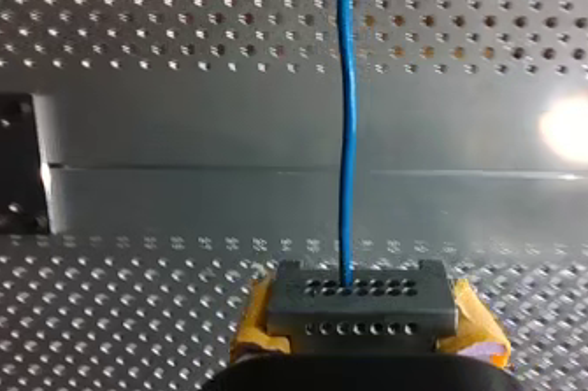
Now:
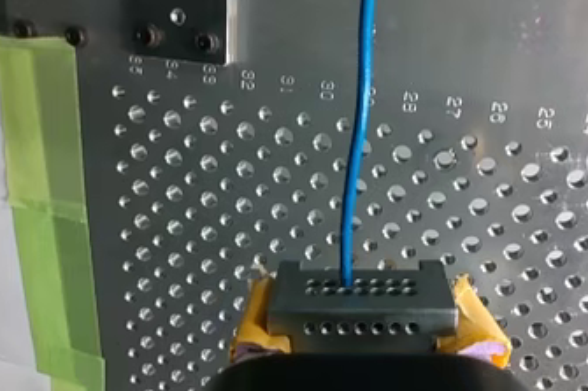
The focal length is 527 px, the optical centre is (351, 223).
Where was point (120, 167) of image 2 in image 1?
out of view
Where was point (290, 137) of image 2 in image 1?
[103, 273]
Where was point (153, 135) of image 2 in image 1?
[6, 283]
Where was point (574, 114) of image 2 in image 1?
[274, 240]
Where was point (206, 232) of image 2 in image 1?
[52, 345]
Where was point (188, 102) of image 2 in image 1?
[29, 259]
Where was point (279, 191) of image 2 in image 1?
[101, 310]
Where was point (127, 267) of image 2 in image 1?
out of view
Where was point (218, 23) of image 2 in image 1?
[43, 209]
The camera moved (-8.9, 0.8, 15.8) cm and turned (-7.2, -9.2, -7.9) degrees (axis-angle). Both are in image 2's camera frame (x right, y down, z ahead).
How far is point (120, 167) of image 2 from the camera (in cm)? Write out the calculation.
In image 1: out of view, so can't triangulate
Depth ~ 28.9 cm
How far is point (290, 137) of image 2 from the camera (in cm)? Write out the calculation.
In image 1: (103, 273)
Lens distortion: small
With the camera's turn undone = (103, 273) rotated by (7.2, 9.2, 7.9) degrees = (200, 179)
Parallax in x = 200 - 290 = -90 px
Pixels from centre = 200 - 351 = -151 px
Depth = (focal length * move right - pixels from centre * move ahead) / parallax = (527 * (-8.9) - (-151) * 15.8) / (-90) = (-4690.3 - (-2385.8)) / (-90) = -2304.5 / (-90) = 25.6 cm
